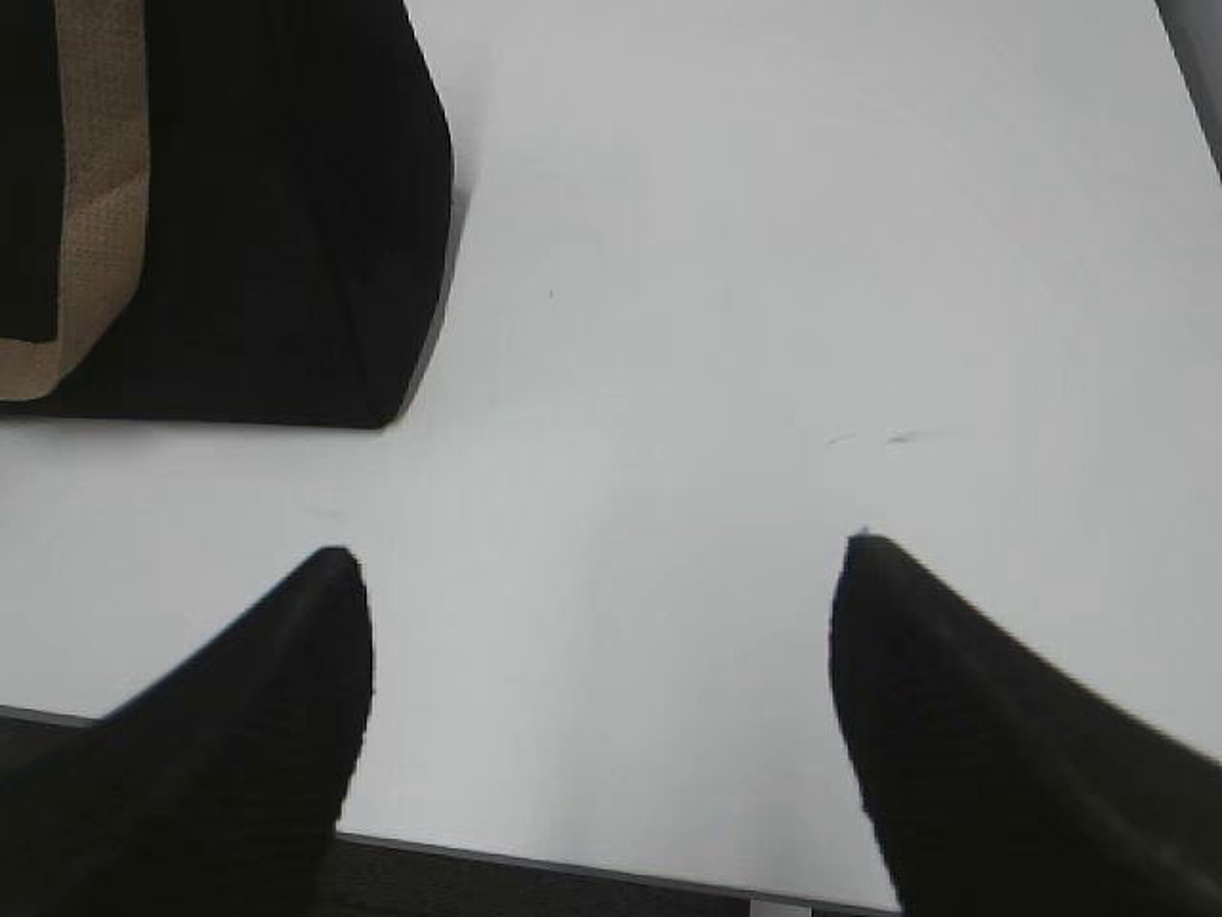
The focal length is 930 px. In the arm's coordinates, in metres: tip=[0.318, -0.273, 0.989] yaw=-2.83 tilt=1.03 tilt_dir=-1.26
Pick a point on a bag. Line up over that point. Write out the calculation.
Bag: pixel (294, 167)
Where the gripper would land: (593, 893)
Gap right in the image ~ -0.093 m
Gap up in the image ~ 0.190 m
Image right, in the arm's axes = (cos(yaw), sin(yaw)) = (cos(-2.83), sin(-2.83)) = (-0.952, -0.307)
Image up, in the arm's axes = (-sin(yaw), cos(yaw)) = (0.307, -0.952)
Move = gap right * image right + gap up * image up = -0.093 * (-0.952, -0.307) + 0.190 * (0.307, -0.952) = (0.147, -0.152) m
New position = tip + move = (0.318, -0.273) + (0.147, -0.152) = (0.465, -0.425) m
Length of the move = sqrt(0.147**2 + (-0.152)**2) = 0.211 m
Already lined up (within 0.02 m)? 0.211 >= 0.02, so no
